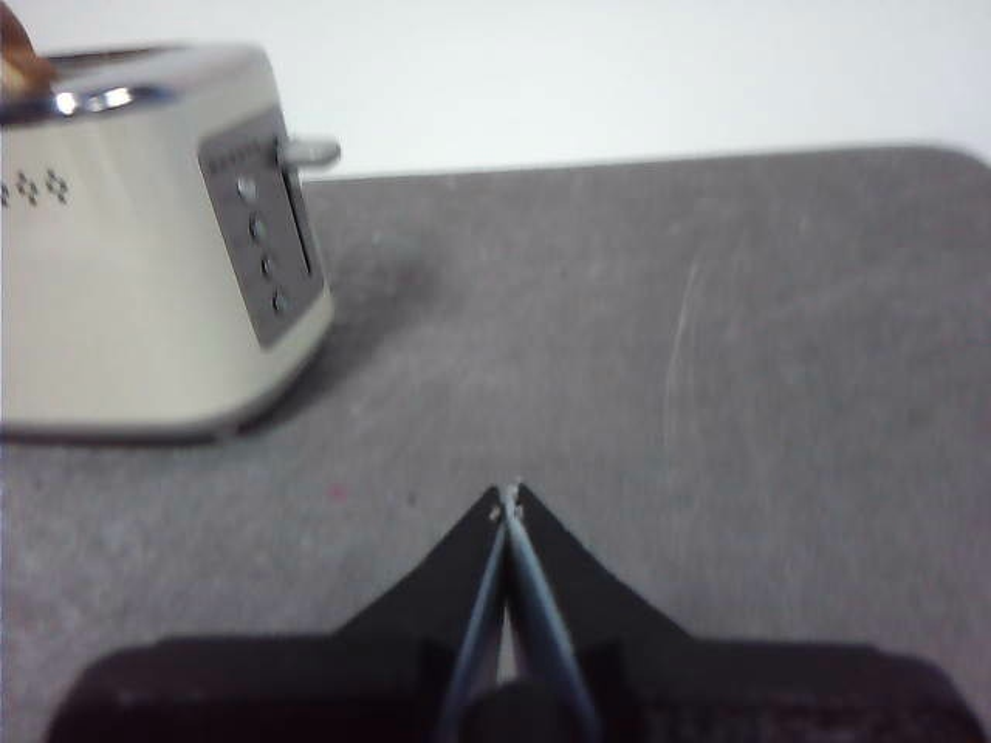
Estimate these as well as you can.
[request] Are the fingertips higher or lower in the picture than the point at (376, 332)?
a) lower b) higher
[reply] a
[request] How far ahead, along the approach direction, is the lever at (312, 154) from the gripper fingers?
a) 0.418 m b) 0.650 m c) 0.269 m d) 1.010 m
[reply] c
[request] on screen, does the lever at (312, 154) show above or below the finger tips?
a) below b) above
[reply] b
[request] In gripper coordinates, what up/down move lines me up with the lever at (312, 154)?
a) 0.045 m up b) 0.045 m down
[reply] a
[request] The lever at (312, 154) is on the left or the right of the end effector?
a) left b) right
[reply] a
